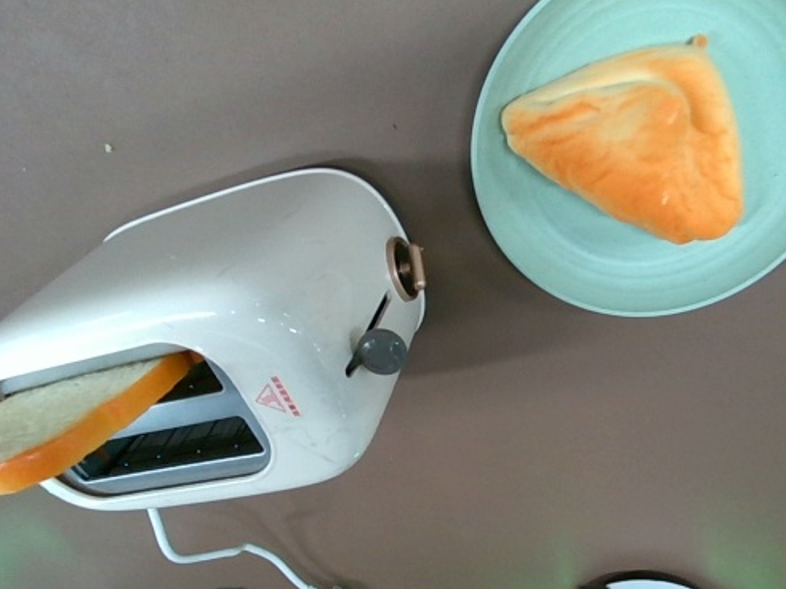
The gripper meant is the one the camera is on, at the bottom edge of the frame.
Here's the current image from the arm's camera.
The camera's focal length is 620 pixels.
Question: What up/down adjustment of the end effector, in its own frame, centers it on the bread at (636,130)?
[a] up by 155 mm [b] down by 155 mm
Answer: a

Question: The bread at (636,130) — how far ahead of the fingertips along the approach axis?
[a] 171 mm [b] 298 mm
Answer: a

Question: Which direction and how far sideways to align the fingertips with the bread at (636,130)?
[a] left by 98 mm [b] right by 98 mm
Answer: b

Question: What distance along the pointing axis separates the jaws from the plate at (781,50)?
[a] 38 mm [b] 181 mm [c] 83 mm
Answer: b

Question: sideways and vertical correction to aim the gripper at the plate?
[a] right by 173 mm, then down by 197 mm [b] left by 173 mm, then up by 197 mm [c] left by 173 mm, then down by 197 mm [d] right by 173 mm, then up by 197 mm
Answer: d

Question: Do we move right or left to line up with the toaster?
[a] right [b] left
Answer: b

